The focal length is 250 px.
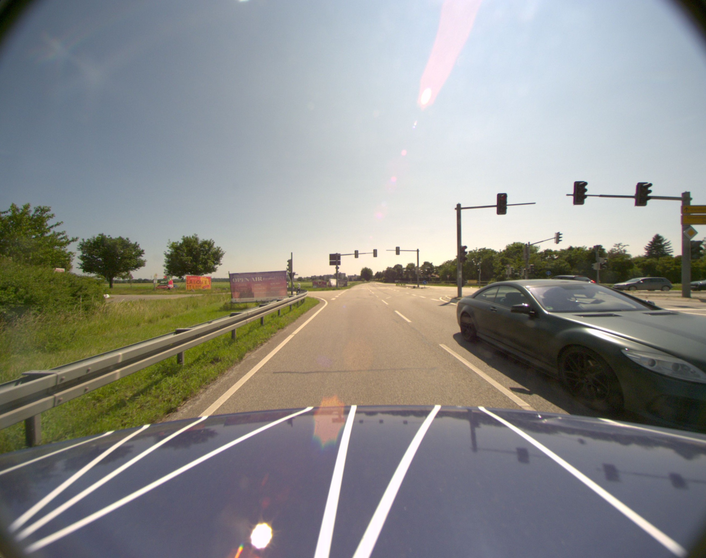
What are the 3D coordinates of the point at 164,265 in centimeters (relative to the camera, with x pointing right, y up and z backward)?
(-3651, 307, -4771)

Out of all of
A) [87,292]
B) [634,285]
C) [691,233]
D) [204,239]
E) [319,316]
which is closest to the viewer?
[319,316]

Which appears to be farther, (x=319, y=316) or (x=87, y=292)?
(x=87, y=292)

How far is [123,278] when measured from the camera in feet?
165

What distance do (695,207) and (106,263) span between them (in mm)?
85959

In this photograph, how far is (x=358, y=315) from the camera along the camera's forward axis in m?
10.9

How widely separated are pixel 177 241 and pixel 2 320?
167ft

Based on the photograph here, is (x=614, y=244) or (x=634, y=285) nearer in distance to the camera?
(x=634, y=285)

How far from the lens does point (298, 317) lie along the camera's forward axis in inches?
416

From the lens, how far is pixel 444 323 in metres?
7.35

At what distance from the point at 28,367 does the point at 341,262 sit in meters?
39.6

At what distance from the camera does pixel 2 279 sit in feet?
28.4

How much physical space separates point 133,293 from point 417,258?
43.2 m

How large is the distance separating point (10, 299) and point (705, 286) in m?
48.0

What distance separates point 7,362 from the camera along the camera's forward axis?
5.62 meters

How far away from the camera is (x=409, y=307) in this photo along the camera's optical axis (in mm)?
13405

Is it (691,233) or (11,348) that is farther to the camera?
(691,233)

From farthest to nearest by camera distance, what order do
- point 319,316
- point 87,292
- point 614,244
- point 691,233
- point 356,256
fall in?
point 614,244
point 356,256
point 691,233
point 87,292
point 319,316

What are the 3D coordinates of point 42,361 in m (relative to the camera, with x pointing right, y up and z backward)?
(-7.30, -1.88, -5.81)

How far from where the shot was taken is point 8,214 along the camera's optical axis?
1318 cm

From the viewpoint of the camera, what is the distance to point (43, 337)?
756cm

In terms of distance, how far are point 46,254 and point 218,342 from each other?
53.8ft

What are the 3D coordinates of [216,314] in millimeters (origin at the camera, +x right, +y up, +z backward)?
(-7190, -1723, -12918)
